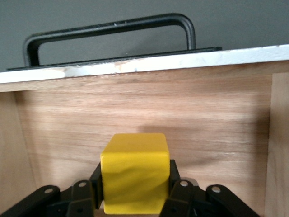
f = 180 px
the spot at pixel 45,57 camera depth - 0.318m.
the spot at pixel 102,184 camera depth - 0.133m.
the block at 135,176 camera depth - 0.123m.
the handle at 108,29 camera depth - 0.151m.
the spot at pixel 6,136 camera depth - 0.213m.
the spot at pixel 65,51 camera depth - 0.308m.
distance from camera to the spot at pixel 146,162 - 0.122m.
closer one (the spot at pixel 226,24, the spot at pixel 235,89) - The spot at pixel 235,89.
